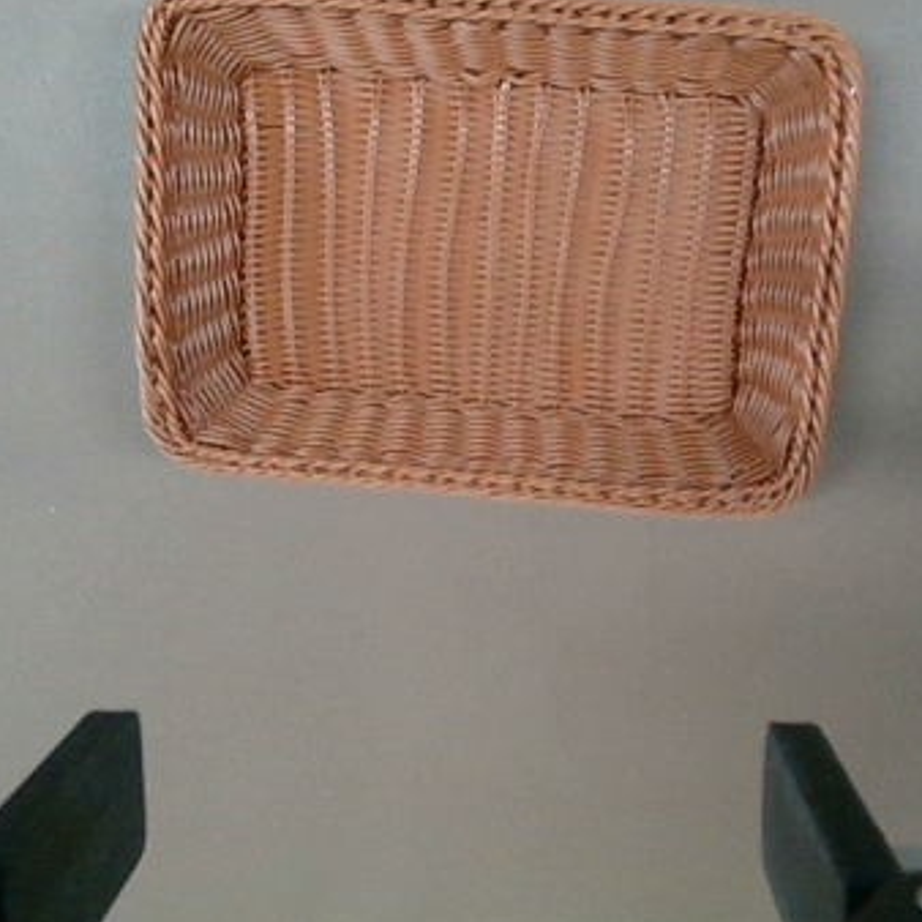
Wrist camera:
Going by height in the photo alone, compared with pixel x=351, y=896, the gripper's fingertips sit higher.
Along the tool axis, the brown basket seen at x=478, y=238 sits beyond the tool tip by 0.418 m.
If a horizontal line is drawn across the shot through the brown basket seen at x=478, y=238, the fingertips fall below it.
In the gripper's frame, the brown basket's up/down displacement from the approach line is 0.102 m up.
